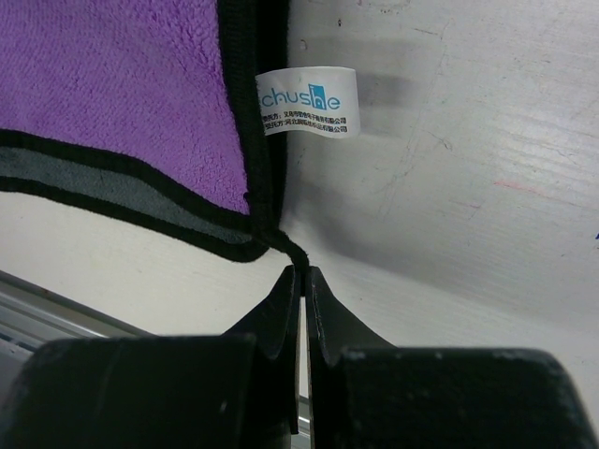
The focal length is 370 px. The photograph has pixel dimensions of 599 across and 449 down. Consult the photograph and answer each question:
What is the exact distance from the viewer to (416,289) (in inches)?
6.38

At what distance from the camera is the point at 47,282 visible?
263 mm

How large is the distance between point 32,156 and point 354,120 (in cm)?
17.0

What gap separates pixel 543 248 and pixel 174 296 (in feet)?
0.628

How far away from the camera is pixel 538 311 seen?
0.486 ft

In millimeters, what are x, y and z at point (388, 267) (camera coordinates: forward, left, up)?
(161, -36, -16)

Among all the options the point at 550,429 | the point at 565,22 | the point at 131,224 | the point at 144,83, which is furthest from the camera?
the point at 131,224

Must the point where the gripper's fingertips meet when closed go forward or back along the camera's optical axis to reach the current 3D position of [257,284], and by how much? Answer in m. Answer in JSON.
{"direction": "forward", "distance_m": 0.044}

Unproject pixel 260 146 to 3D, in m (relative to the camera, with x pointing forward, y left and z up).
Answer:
(0.129, 0.016, 0.029)

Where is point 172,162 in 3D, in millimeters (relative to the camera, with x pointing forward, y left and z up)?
(156, 57, 29)

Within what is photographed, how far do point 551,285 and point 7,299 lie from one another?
1.210ft

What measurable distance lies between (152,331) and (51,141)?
137mm

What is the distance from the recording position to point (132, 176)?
0.557 ft

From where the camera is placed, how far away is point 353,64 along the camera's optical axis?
12.2 centimetres

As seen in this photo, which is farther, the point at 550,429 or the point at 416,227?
the point at 416,227

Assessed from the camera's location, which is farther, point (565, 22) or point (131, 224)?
point (131, 224)

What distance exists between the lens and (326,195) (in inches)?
5.97

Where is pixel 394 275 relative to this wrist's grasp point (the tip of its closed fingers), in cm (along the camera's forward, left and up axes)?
(1.3, -4.0, -0.2)

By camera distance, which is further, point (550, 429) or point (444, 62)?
point (444, 62)

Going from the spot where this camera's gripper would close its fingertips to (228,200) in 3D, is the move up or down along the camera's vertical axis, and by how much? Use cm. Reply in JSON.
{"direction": "up", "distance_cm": 3.0}

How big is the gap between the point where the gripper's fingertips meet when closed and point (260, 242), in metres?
0.024

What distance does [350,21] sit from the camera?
0.115 metres

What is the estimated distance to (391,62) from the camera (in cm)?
11.8

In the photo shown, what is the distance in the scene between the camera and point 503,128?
0.117 m

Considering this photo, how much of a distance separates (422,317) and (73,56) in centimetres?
18.3

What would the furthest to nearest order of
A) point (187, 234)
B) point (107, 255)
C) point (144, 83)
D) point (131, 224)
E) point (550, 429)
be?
point (107, 255) → point (131, 224) → point (187, 234) → point (144, 83) → point (550, 429)

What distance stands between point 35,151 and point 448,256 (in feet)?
0.667
